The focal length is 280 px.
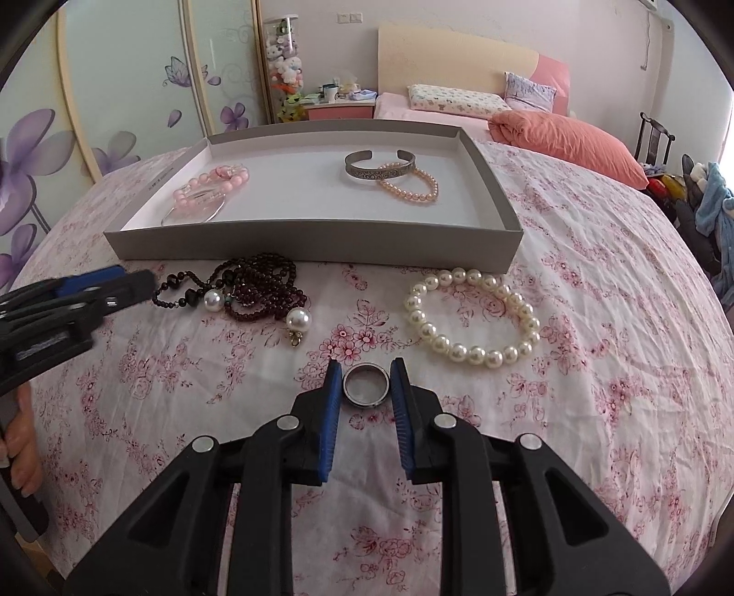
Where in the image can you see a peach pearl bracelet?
(411, 186)

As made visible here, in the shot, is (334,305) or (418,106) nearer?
(334,305)

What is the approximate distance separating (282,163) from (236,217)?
0.099 meters

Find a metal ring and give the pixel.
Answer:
(366,384)

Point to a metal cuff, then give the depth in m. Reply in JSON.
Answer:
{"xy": [380, 173], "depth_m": 0.222}

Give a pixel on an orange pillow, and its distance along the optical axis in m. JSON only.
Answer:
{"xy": [569, 138], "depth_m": 0.747}

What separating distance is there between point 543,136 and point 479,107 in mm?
747

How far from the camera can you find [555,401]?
112mm

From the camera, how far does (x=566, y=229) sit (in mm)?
199

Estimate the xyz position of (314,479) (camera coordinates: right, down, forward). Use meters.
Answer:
(-0.014, 0.047, 0.062)

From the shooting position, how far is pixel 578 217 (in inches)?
8.46

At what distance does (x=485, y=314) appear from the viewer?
148 millimetres

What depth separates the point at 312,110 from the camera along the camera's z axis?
1561 mm

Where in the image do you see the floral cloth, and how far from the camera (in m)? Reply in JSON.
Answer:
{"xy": [597, 275], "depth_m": 0.165}

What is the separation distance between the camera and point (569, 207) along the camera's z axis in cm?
22.5

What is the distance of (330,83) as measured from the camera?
1644 mm

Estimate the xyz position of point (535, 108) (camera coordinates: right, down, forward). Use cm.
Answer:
(117.2, -131.5, 137.5)

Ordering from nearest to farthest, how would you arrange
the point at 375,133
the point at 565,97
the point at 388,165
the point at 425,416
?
the point at 425,416, the point at 388,165, the point at 375,133, the point at 565,97

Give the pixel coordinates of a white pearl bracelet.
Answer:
[473,317]

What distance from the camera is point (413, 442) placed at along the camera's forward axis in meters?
0.070

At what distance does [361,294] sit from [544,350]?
108mm

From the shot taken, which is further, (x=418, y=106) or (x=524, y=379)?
(x=418, y=106)

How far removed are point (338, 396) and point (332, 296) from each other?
0.231ft
